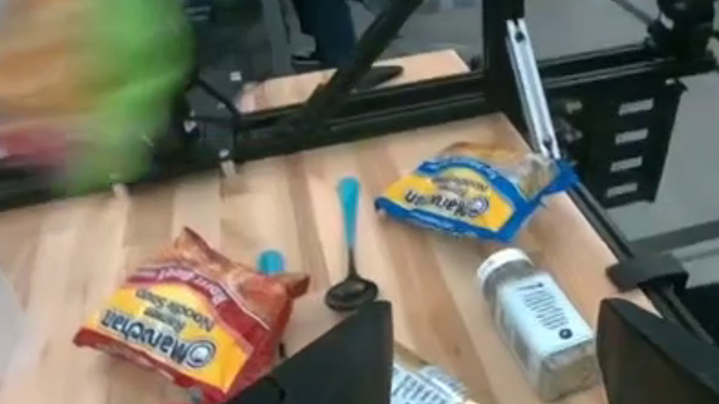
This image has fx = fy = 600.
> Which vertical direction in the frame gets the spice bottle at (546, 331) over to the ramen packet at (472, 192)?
Up
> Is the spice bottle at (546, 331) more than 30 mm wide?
Yes
